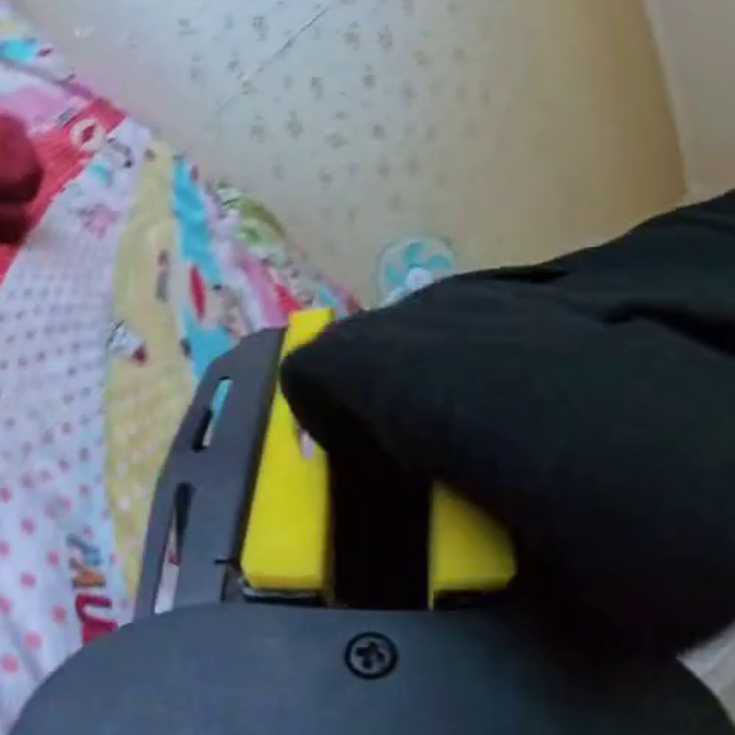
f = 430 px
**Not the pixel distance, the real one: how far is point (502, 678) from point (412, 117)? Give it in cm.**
About 162.7cm.

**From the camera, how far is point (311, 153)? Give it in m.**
About 1.355m.

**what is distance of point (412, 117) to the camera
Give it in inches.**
About 53.9in.

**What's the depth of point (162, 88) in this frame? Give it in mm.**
About 1082mm.

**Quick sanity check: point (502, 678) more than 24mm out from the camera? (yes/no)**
Yes.

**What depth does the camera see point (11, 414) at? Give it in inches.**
About 8.6in.

